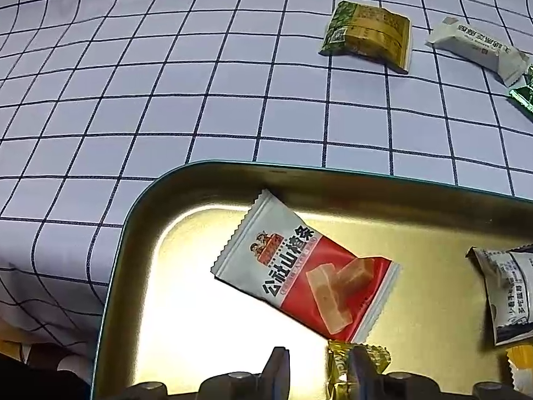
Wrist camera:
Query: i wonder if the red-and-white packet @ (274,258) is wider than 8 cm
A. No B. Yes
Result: A
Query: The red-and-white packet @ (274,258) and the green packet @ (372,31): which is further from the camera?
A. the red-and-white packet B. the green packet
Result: B
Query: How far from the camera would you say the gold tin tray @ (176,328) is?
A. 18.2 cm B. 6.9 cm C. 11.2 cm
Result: A
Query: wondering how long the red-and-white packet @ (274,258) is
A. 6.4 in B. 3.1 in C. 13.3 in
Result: B
